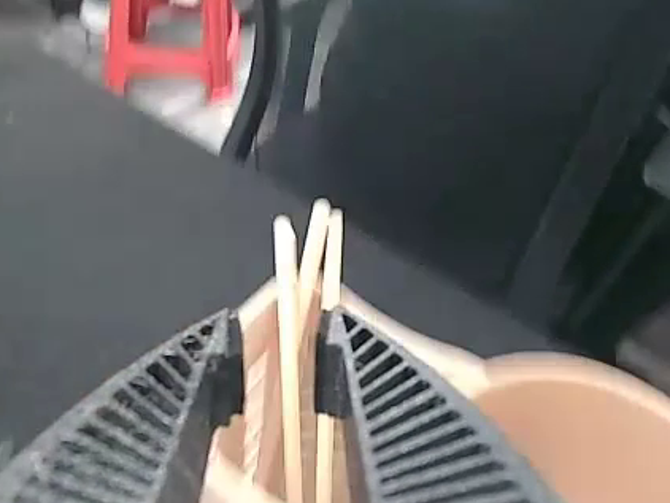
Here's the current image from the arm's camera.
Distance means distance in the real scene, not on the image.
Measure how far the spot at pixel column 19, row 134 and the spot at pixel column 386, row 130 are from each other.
15.1in
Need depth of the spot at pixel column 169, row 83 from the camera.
61.3in
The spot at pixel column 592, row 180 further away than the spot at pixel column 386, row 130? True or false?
false
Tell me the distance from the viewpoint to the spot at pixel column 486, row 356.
16.5in
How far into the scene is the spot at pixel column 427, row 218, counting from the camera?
30.6in
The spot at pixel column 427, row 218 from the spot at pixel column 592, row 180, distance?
7.3in
